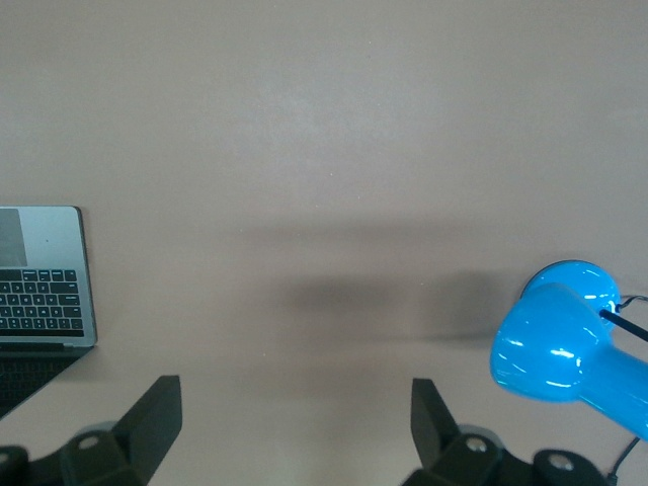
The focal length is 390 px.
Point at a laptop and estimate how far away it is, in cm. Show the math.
Position in the image: (48, 329)
Edge pixels: (48, 207), (48, 381)
Size in pixels = 381 − 207 = 174 px
Real size ≈ 23.4 cm
Depth = focal length × real size ÷ size in pixels = 390 × 23.4 ÷ 174 = 52.4 cm
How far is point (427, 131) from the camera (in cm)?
52.1
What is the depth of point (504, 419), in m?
0.603
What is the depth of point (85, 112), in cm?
52.2
